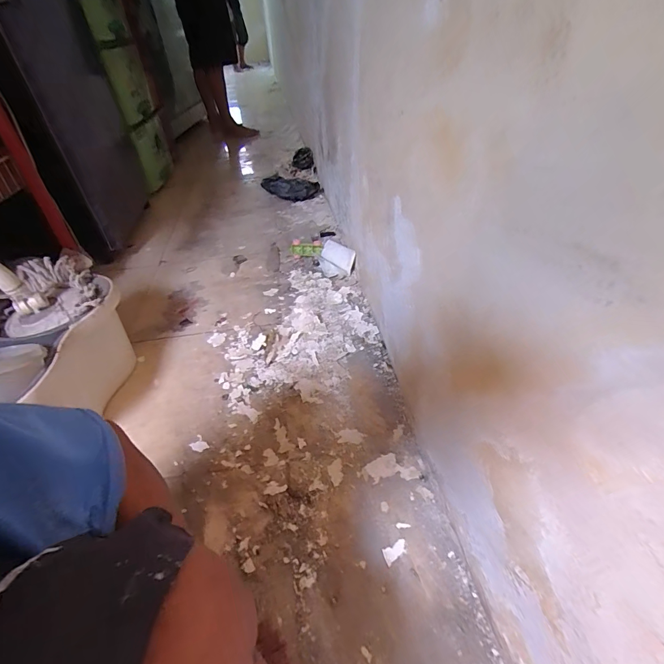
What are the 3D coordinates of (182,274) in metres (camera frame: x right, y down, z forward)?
(-0.492, -0.192, 1.215)

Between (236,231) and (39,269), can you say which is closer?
(39,269)

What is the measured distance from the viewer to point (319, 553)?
549mm

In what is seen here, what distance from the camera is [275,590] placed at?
20.29 inches

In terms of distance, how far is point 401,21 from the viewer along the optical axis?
0.699m

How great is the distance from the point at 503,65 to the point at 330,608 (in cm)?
64.8

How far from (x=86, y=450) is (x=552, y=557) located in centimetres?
42.4

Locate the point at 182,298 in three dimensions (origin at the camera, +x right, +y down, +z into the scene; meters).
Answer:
(-0.438, -0.097, 1.080)

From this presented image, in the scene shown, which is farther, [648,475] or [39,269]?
[39,269]

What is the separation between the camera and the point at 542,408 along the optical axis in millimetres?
327

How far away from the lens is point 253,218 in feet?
4.942

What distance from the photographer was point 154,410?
774 mm

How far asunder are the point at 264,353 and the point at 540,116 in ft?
2.300

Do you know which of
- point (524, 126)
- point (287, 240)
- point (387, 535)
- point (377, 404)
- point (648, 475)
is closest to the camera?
point (648, 475)

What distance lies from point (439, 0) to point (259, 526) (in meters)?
0.736

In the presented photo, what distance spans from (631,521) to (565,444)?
0.220 feet

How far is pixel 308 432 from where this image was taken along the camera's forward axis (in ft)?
2.319

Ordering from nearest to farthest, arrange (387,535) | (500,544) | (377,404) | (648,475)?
1. (648,475)
2. (500,544)
3. (387,535)
4. (377,404)

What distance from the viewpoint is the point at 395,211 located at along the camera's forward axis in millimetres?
649

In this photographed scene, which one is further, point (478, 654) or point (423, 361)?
point (423, 361)

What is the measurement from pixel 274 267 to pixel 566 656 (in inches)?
41.75

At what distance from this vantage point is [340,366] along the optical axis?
82.4cm

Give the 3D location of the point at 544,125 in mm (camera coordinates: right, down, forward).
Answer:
(161, -157, 279)
